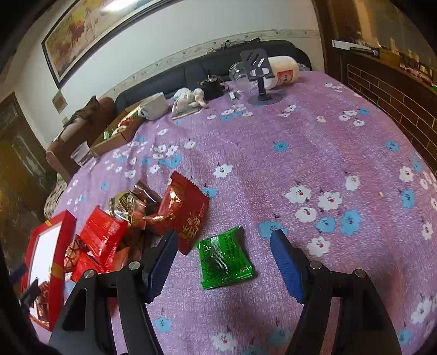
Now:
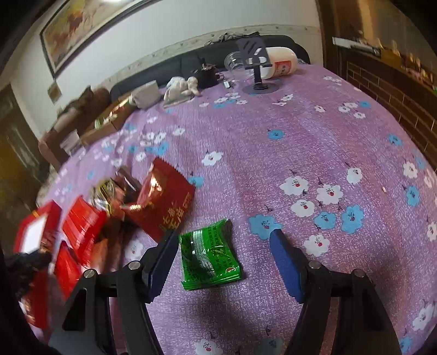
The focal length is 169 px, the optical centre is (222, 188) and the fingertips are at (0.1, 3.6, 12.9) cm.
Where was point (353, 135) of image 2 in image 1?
[353, 143]
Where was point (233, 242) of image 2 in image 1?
[245, 246]
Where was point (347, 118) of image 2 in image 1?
[346, 126]
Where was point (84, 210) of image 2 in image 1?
[105, 220]
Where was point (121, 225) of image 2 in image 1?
[140, 233]
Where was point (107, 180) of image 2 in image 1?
[126, 192]
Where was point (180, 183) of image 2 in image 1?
[196, 194]
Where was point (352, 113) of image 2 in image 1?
[352, 121]
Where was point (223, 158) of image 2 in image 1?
[234, 171]
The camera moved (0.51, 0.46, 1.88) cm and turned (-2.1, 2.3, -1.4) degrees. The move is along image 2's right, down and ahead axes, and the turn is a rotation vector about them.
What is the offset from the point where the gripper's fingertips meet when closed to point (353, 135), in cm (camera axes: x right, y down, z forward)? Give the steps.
Same point in image 1: (353, 143)
Lens distortion: too large to triangulate
Depth by eye ≈ 15.2 cm
Right of the camera ≈ 16.0 cm
Down from the camera ≈ -6.5 cm
From the fingertips = (right, down, depth) - fingertips = (16.0, -6.5, 15.2) - (0.1, 3.6, 12.9) = (15.9, -10.1, 2.3) cm
Between the fingers? no
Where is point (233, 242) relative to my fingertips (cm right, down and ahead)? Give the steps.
Same point in image 1: (245, 246)
Lens distortion: small
Without the rotation = (245, 246) rotated by (2.1, -2.3, 1.4) degrees = (237, 239)
Disparity in x = 237 - 233 = 4 px, too small to triangulate
Depth by eye ≈ 12.5 cm
Right of the camera ≈ 0.8 cm
Down from the camera ≈ 4.2 cm
From the fingertips = (right, down, depth) - fingertips = (0.8, 4.2, 12.5) - (0.1, 3.6, 12.9) = (0.7, 0.6, -0.4) cm
Between the fingers? yes
